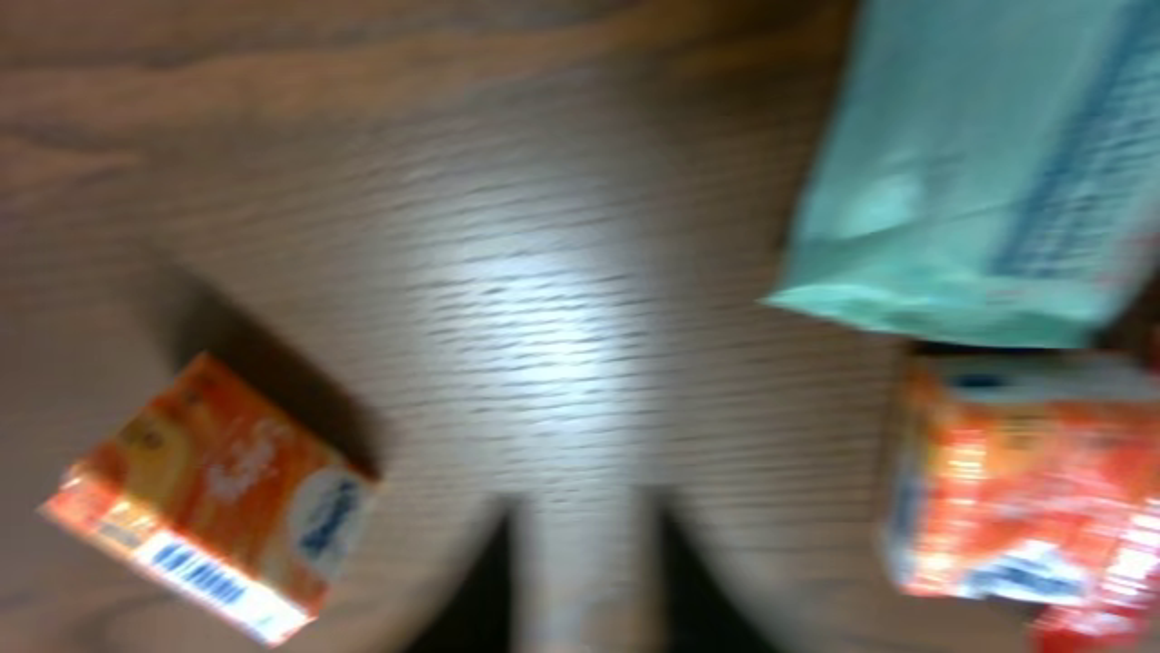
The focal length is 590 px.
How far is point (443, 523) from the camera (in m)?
0.217
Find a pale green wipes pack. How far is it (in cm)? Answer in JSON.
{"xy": [976, 229], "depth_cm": 11.6}
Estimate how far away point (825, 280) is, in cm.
13.4
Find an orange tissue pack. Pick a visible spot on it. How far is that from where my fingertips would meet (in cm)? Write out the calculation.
Where the fingertips would meet: pixel (573, 540), depth ≈ 9.5 cm
Orange tissue pack: pixel (211, 496), depth ≈ 16.3 cm
Ahead = object depth - fingertip depth = 16.3 - 9.5 = 6.8 cm
Right of the fingertips ≈ -10.1 cm
Down from the fingertips ≈ 1.3 cm
Straight-line distance = sqrt(ahead^2 + right^2 + down^2) = sqrt(6.8^2 + (-10.1)^2 + 1.3^2) = 12.2 cm
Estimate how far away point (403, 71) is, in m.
0.134
